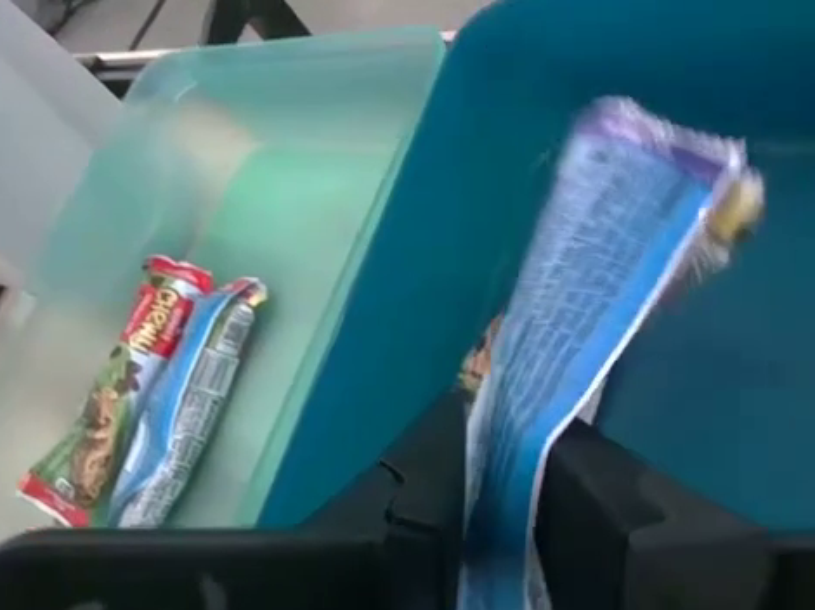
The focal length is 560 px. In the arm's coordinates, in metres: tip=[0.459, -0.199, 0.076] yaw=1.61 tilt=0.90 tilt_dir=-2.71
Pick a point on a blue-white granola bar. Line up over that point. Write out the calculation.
Blue-white granola bar: pixel (600, 295)
Spot straight below the gripper: (589, 478)
Error right in the image ≈ 0.026 m
Error up in the image ≈ 0.007 m
Image right, in the arm's axes = (cos(yaw), sin(yaw)) = (cos(1.61), sin(1.61)) = (-0.039, 0.999)
Image up, in the arm's axes = (-sin(yaw), cos(yaw)) = (-0.999, -0.039)
Move = error right × image right + error up × image up = 0.026 × (-0.039, 0.999) + 0.007 × (-0.999, -0.039) = (-0.008, 0.026) m
Target = tip + move = (0.459, -0.199) + (-0.008, 0.026) = (0.451, -0.173) m
Distance to move = √((-0.008)² + 0.026²) = 0.027 m
Lined up before the move (within 0.02 m)? 0.027 ≥ 0.02, so no
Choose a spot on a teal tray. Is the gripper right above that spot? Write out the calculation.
Teal tray: pixel (306, 226)
Spot straight below the gripper: (589, 478)
Error right in the image ≈ -0.127 m
Error up in the image ≈ 0.133 m
Image right, in the arm's axes = (cos(yaw), sin(yaw)) = (cos(1.61), sin(1.61)) = (-0.039, 0.999)
Image up, in the arm's axes = (-sin(yaw), cos(yaw)) = (-0.999, -0.039)
Move = error right × image right + error up × image up = -0.127 × (-0.039, 0.999) + 0.133 × (-0.999, -0.039) = (-0.128, -0.132) m
Target = tip + move = (0.459, -0.199) + (-0.128, -0.132) = (0.331, -0.331) m
Distance to move = √((-0.128)² + (-0.132)²) = 0.184 m
Lined up (within 0.02 m)? 0.184 ≥ 0.02, so no
